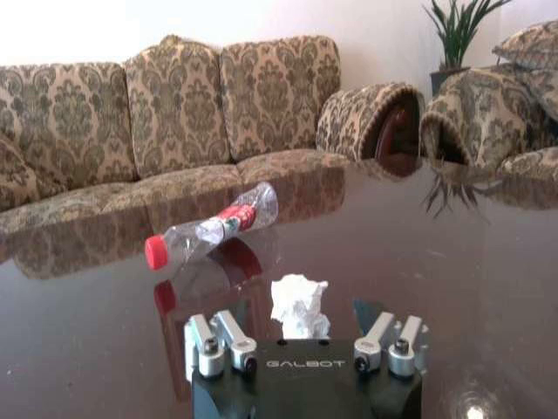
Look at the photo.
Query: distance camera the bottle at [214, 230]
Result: about 39.4 cm
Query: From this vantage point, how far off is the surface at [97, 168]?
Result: about 150.0 cm
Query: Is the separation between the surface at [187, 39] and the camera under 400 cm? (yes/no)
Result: yes
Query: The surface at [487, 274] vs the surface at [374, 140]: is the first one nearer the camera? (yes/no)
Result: yes
